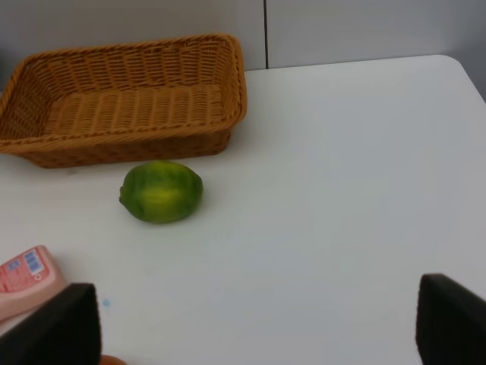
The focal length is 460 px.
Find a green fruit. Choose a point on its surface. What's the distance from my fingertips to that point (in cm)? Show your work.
Where the fingertips would meet: at (260, 302), depth ~ 12.0 cm
Green fruit: at (161, 192), depth ~ 45.3 cm
Forward = object depth - fingertip depth = 45.3 - 12.0 = 33.3 cm
Right of the fingertips ~ -8.5 cm
Down from the fingertips ~ -2.3 cm
Straight-line distance = sqrt(forward**2 + right**2 + down**2) = sqrt(33.3**2 + (-8.5)**2 + (-2.3)**2) = 34.4 cm
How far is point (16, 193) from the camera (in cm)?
54.0
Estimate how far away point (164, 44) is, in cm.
62.0
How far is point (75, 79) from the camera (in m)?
0.652
